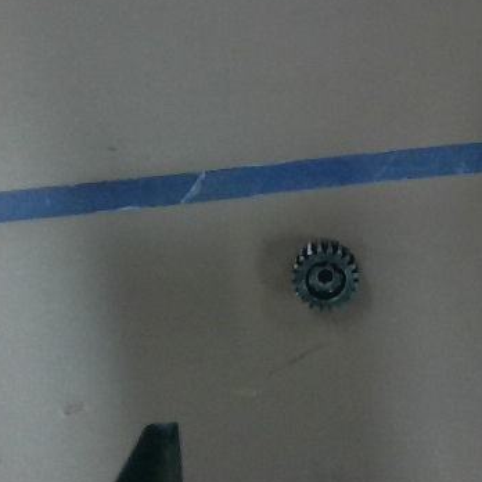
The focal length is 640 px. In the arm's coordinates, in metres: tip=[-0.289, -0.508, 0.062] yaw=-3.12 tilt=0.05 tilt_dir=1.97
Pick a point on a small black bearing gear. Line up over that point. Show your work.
Small black bearing gear: pixel (324, 277)
Where the gripper would land: (356, 345)
Offset right in the image ≈ -0.010 m
Offset up in the image ≈ 0.025 m
Image right, in the arm's axes = (cos(yaw), sin(yaw)) = (cos(-3.12), sin(-3.12)) = (-1.000, -0.022)
Image up, in the arm's axes = (-sin(yaw), cos(yaw)) = (0.022, -1.000)
Move = offset right × image right + offset up × image up = -0.010 × (-1.000, -0.022) + 0.025 × (0.022, -1.000) = (0.011, -0.025) m
Goal = tip + move = (-0.289, -0.508) + (0.011, -0.025) = (-0.278, -0.533) m
Distance to move = √(0.011² + (-0.025)²) = 0.027 m
Lined up before the move (within 0.02 m)? 0.027 ≥ 0.02, so no
